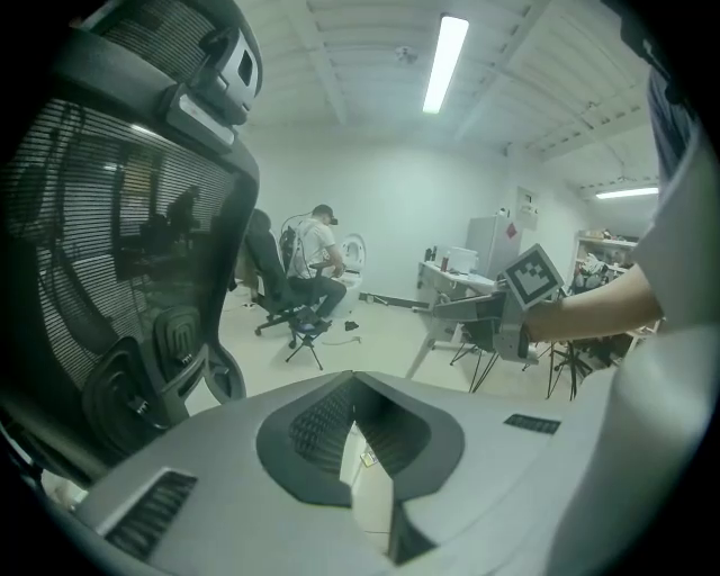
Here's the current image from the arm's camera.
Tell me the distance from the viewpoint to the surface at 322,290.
approximately 59.8 inches

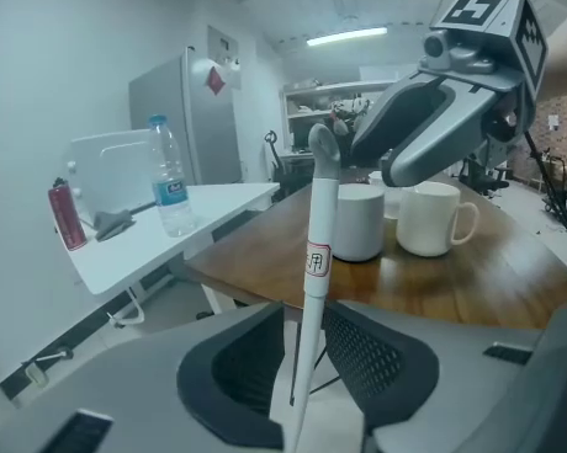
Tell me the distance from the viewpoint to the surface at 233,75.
approximately 60.9 inches

